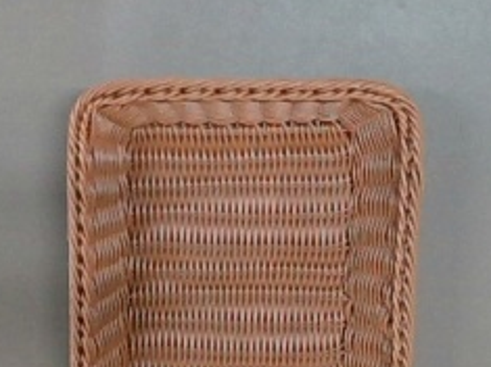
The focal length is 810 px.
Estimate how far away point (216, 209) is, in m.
0.616
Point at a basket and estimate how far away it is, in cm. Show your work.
Location: (243, 211)
Endpoints: (72, 308), (412, 312)
Apparent size = √((412 − 72)² + (312 − 308)²) = 340 px
Real size ≈ 24.1 cm
Distance = focal length × real size ÷ apparent size = 810 × 24.1 ÷ 340 = 57.4 cm
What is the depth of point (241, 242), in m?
0.618
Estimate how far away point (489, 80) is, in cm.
60.0
